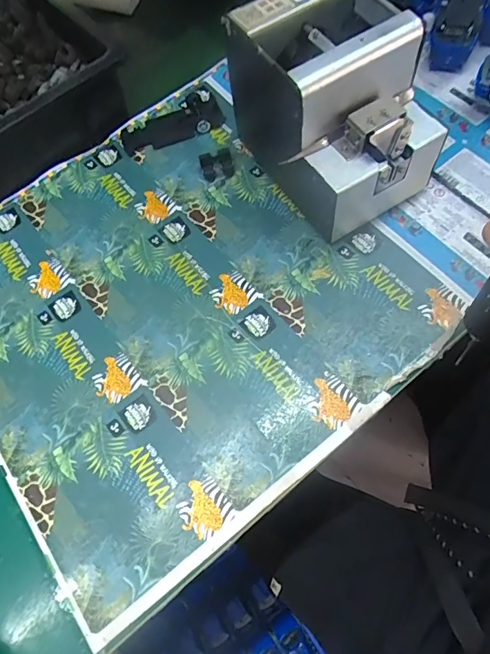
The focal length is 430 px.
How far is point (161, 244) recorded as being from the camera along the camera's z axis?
1.554ft

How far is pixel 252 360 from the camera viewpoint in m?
0.409

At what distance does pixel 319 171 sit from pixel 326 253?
87 mm

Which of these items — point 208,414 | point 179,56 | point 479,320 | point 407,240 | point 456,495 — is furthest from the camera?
point 179,56

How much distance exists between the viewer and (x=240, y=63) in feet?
1.331

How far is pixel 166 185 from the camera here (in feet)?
1.672

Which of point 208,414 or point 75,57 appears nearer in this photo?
point 208,414

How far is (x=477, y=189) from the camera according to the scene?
1.495ft

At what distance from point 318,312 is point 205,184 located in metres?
0.209

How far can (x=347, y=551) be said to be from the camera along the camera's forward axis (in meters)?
0.489

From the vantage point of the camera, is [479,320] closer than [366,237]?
Yes

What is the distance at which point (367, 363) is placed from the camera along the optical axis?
395mm

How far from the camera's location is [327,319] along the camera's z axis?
1.371ft

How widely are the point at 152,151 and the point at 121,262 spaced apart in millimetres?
160

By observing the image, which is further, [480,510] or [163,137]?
[163,137]

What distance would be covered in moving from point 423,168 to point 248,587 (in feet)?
2.598

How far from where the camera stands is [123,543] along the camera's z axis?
35.6cm

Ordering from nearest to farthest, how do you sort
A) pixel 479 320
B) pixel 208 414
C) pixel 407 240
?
1. pixel 479 320
2. pixel 208 414
3. pixel 407 240

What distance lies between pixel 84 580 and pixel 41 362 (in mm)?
202

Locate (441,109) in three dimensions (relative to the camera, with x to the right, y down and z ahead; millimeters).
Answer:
(231, -256, 511)

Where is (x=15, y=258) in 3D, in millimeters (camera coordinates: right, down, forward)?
(-258, -77, 486)

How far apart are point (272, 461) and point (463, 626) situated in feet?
0.798

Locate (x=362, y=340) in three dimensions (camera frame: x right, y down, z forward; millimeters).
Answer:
(110, 13, 404)
